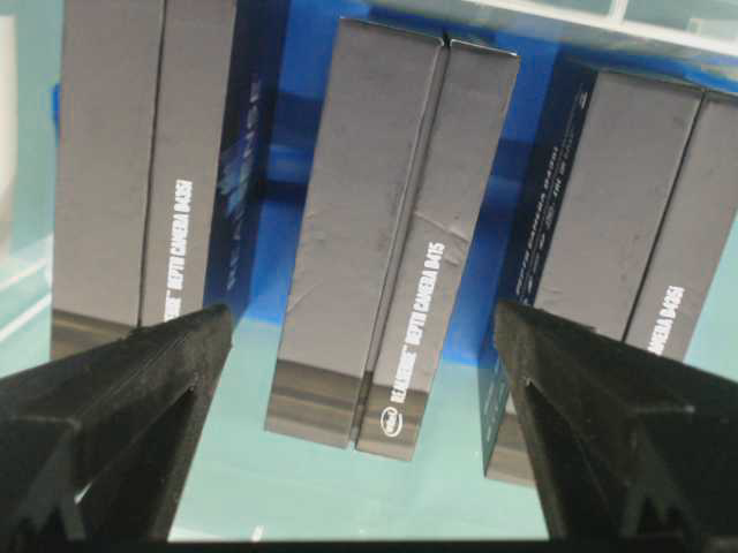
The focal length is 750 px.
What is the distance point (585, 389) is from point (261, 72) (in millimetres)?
204

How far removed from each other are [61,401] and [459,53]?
6.37 inches

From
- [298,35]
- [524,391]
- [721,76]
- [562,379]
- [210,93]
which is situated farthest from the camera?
[298,35]

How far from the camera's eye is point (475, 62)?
21.8 centimetres

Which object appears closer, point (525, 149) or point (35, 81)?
point (35, 81)

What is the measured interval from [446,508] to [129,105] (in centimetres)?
28.4

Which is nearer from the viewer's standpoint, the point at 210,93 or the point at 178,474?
the point at 178,474

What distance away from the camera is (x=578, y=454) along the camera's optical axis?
0.409 ft

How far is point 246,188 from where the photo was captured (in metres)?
0.290

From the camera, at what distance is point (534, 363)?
12.6cm

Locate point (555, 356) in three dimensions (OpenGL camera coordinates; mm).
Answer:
(29, -11, -116)

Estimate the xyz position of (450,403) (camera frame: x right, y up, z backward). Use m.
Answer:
(0.043, -0.059, -0.382)

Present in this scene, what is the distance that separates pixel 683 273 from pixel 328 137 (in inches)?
4.67

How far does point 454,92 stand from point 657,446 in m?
0.158

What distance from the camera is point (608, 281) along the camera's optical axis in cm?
23.7

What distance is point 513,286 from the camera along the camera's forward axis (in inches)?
11.59

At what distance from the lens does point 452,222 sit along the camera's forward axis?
23.5 centimetres

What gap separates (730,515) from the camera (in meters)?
0.078

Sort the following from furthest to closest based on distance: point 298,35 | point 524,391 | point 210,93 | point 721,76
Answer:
point 298,35 > point 721,76 > point 210,93 > point 524,391

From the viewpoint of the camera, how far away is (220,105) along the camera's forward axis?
22.8 cm

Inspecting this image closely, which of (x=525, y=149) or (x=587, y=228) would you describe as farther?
(x=525, y=149)

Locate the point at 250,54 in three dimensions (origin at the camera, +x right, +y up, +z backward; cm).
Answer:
(-3.8, 7.8, -24.9)

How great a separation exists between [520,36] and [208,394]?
0.219 meters
